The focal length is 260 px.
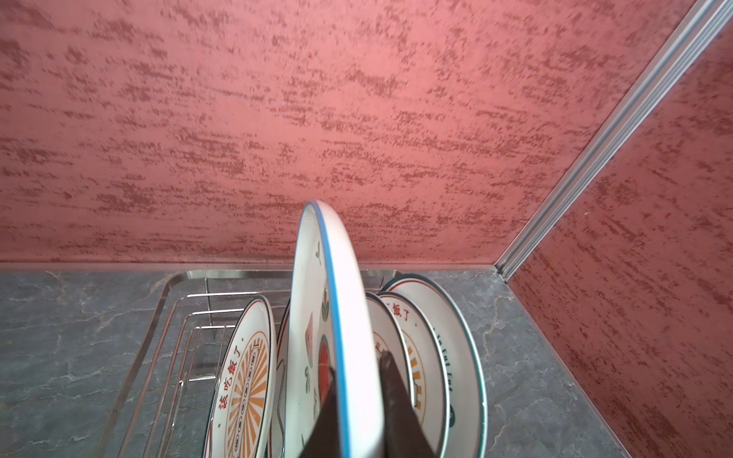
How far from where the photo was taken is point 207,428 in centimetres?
28.2

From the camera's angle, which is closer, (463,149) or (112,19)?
(112,19)

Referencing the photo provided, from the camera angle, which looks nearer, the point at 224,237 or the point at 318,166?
the point at 318,166

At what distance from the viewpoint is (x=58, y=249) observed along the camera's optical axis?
0.39 m

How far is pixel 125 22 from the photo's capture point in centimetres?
24.9

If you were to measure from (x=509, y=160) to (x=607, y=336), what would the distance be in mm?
354

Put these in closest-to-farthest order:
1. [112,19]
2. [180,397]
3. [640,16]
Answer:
[112,19], [180,397], [640,16]

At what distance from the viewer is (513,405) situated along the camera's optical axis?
0.40 m

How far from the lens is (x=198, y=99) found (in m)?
0.30

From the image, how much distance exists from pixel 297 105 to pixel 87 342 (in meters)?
0.39

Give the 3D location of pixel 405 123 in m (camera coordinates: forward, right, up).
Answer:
(0.375, 0.063, 0.136)

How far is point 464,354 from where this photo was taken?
0.22 m

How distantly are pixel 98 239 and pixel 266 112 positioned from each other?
333 mm

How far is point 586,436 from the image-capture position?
1.282 feet

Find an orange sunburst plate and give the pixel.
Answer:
(245, 381)

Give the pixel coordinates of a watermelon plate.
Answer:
(317, 317)

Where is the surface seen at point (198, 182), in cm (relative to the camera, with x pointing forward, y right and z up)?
(36.7, -23.3, 5.4)

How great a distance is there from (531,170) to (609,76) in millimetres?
166

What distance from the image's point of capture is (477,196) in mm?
505
